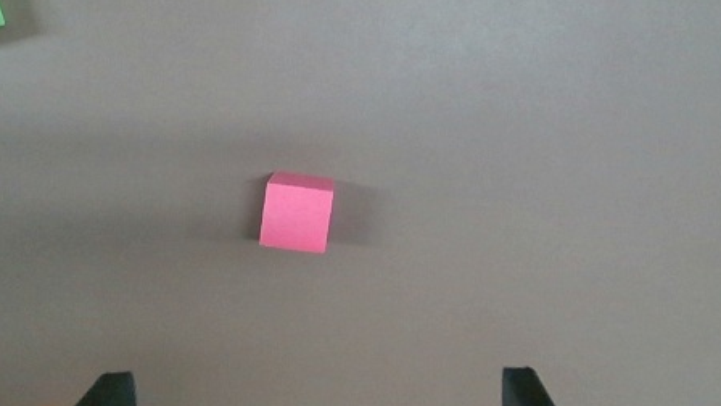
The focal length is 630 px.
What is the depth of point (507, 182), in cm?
62.8
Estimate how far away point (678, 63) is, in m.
0.61
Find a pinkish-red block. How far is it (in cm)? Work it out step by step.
Location: (300, 200)
Opposite edges: (265, 208), (328, 216)
Size in pixels = √((328 − 265)² + (216 − 208)²) = 64 px
Actual size ≈ 5.8 cm
Distance = focal length × actual size / size in pixels = 630 × 5.8 / 64 = 57.1 cm
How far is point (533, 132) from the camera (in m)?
0.62
